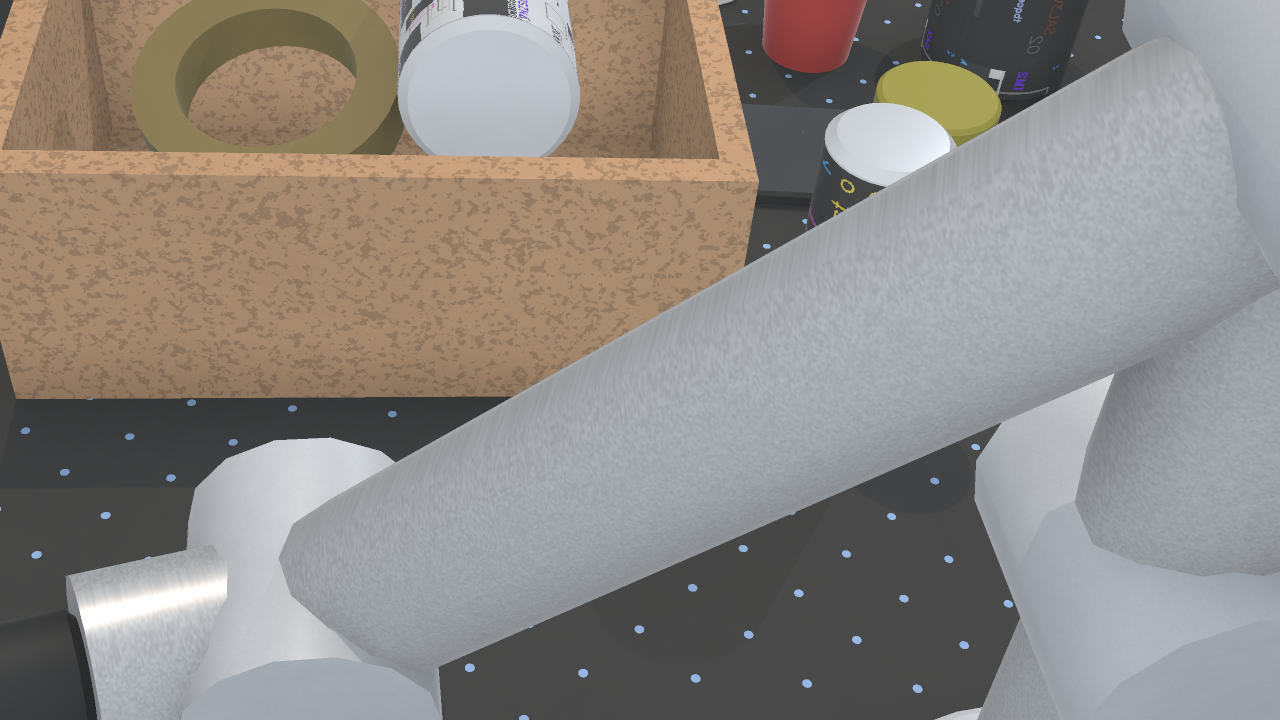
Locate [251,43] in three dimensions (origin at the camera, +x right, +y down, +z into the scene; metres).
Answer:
(-0.172, -0.140, 0.705)

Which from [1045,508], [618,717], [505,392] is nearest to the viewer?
[1045,508]

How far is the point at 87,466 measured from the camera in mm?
644

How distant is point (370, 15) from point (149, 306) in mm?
159

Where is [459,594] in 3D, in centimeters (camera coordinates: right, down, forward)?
(-5.0, 6.5, 44.0)

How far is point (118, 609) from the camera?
0.470 metres

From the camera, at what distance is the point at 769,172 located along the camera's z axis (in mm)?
809

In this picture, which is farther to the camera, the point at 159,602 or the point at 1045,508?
the point at 159,602

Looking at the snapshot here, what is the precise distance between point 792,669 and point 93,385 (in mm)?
312

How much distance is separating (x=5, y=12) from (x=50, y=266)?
313 mm

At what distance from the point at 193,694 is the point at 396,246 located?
217 millimetres

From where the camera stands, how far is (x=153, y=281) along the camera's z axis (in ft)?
2.061

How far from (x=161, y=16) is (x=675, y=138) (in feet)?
0.825

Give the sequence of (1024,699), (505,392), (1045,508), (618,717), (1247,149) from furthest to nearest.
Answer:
(505,392), (618,717), (1024,699), (1045,508), (1247,149)

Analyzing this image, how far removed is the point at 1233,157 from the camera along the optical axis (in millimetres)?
303

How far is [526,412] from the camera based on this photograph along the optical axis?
1.392 feet

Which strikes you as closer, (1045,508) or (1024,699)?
(1045,508)

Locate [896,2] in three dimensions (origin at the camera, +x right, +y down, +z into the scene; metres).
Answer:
(0.154, -0.214, 0.952)

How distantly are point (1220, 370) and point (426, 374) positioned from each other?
1.317 feet

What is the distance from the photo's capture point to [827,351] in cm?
35.9

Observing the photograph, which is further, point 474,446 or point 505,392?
point 505,392

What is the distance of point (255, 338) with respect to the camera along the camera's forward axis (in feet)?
2.148

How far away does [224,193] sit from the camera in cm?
60.1
